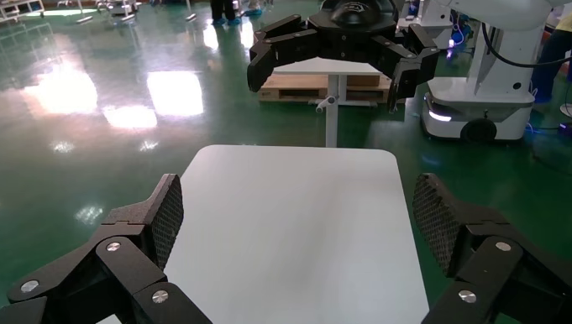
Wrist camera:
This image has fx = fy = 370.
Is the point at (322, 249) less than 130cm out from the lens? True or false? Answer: True
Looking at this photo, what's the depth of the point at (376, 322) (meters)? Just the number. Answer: 0.567
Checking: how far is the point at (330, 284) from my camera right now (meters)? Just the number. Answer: 0.620
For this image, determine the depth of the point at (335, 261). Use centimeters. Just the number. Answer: 66.0
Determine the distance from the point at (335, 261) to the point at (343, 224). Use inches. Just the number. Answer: 3.8
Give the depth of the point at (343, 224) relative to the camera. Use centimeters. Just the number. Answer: 73.6
